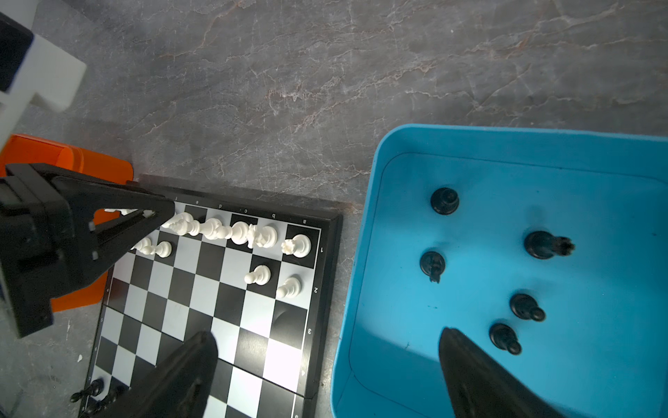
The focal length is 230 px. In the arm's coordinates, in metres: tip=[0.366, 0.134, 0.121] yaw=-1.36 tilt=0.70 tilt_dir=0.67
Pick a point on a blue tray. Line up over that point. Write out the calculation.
Blue tray: at (398, 140)
Where the gripper would land: (357, 303)
Gap right in the image ≈ 0.030 m
Gap up in the image ≈ 0.102 m
Image right, in the arm's axes = (cos(yaw), sin(yaw)) = (cos(-1.36), sin(-1.36)) = (0.209, -0.978)
Image up, in the arm's axes = (-sin(yaw), cos(yaw)) = (0.978, 0.209)
Move = gap right * image right + gap up * image up = 0.030 * (0.209, -0.978) + 0.102 * (0.978, 0.209) = (0.106, -0.008) m
Goal = tip + move = (0.366, 0.134) + (0.106, -0.008) = (0.472, 0.126) m
Distance to move = sqrt(0.106^2 + (-0.008)^2) = 0.106 m
Already lined up (within 0.02 m)? 0.106 >= 0.02, so no
